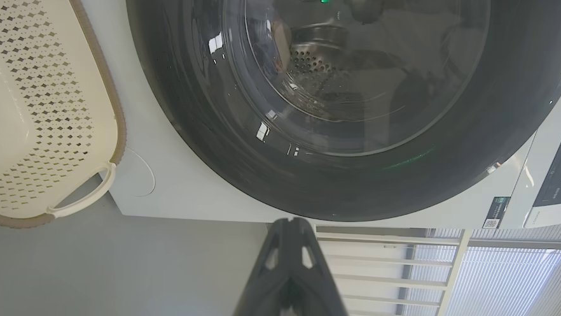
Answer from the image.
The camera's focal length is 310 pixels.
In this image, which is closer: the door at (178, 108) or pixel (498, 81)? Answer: Pixel (498, 81)
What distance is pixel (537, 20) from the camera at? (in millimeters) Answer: Approximately 281 mm
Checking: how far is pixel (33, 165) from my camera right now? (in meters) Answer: Approximately 0.426 m
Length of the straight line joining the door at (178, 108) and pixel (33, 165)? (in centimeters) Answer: Approximately 22.3 cm
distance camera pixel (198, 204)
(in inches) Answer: Approximately 21.1 in
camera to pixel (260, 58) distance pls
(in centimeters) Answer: Approximately 40.0 cm
